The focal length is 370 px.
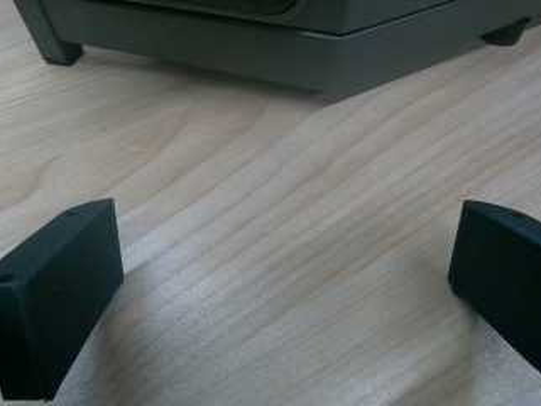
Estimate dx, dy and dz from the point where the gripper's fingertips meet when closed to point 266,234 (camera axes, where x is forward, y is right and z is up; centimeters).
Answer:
(3.2, -0.5, -0.5)

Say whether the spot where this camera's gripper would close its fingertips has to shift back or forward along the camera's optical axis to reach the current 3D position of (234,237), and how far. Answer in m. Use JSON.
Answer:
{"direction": "forward", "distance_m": 0.030}

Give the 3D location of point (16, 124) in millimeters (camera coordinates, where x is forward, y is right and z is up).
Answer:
(175, -127, 39)

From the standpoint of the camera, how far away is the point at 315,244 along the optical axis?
0.144 meters

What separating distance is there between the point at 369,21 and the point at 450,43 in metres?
0.065

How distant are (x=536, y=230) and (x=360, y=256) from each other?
0.208 feet

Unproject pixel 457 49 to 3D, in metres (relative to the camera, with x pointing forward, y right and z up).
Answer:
(0.225, 0.112, 0.092)

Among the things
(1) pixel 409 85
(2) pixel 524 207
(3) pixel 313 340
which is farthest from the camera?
(1) pixel 409 85

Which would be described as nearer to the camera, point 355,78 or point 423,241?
point 423,241

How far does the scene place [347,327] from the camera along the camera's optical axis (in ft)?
0.412

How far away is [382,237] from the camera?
0.147 m

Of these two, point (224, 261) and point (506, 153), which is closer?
point (224, 261)

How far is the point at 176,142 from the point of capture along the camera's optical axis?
172 millimetres

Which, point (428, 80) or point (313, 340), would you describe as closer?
point (313, 340)

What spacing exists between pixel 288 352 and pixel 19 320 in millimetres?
81

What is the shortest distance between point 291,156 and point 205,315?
0.268ft

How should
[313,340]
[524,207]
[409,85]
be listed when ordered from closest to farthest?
[313,340], [524,207], [409,85]

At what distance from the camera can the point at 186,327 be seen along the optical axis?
0.123 metres

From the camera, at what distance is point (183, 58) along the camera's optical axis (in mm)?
183

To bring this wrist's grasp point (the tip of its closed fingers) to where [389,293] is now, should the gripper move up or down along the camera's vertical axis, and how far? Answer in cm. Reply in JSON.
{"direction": "down", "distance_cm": 2.5}

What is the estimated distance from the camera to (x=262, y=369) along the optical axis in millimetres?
116

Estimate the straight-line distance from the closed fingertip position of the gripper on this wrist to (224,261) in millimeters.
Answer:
35

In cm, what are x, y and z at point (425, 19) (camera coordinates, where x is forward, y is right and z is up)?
(17.4, 7.2, 8.5)

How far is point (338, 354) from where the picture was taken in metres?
0.120

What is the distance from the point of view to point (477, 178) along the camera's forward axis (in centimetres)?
16.7

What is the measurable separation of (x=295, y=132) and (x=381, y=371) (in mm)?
109

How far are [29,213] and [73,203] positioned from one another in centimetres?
1.8
